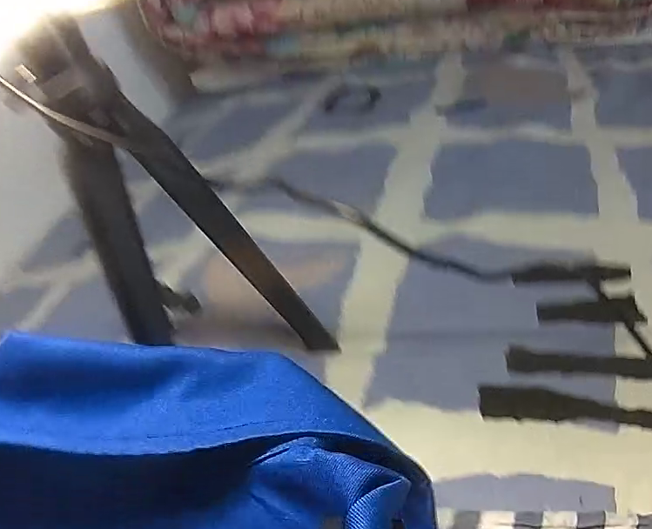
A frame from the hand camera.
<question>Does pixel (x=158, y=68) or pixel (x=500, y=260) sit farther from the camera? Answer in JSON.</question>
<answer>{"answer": "pixel (x=158, y=68)"}</answer>
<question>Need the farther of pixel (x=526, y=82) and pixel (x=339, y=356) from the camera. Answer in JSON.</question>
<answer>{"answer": "pixel (x=526, y=82)"}</answer>
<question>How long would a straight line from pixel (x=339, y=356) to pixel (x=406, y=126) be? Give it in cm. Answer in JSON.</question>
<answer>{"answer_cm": 28.6}</answer>
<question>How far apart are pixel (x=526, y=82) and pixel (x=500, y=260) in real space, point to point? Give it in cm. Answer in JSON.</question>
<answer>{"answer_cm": 31.7}</answer>
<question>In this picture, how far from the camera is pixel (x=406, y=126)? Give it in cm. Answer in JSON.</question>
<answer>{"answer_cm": 48.4}</answer>
